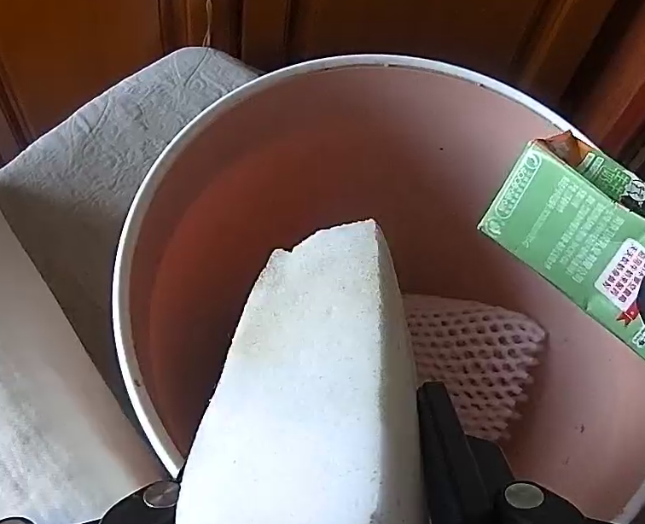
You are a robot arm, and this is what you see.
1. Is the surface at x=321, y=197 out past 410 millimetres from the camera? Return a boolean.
false
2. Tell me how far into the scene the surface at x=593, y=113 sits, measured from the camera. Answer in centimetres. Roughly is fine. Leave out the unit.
67
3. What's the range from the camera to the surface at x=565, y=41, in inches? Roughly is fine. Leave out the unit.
23
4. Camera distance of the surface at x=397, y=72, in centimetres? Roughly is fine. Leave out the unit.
21
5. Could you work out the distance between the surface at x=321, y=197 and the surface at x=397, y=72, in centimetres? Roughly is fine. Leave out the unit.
8
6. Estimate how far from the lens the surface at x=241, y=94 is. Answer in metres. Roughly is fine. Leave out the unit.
0.19
